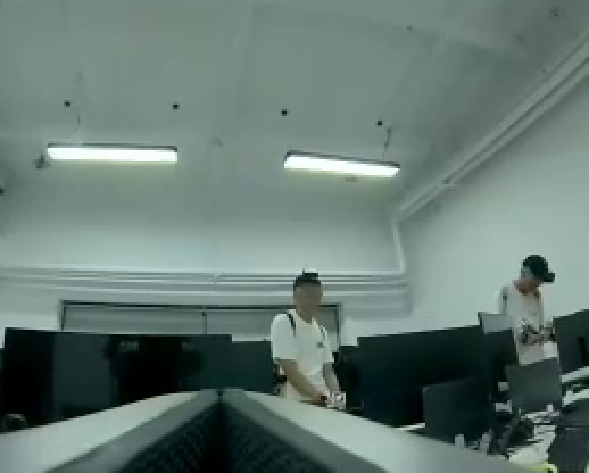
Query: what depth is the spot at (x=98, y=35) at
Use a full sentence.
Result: The estimated depth of the spot at (x=98, y=35) from the camera is 2.18 m.
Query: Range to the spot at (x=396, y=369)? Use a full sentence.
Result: The photo places the spot at (x=396, y=369) at a depth of 1.36 m.
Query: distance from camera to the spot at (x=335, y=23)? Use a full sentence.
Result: The spot at (x=335, y=23) has a depth from the camera of 2.51 m.
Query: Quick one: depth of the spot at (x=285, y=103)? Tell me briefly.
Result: The spot at (x=285, y=103) sits 3.26 m from the camera.
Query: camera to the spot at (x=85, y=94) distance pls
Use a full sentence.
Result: In this image, the depth of the spot at (x=85, y=94) is roughly 2.69 m.
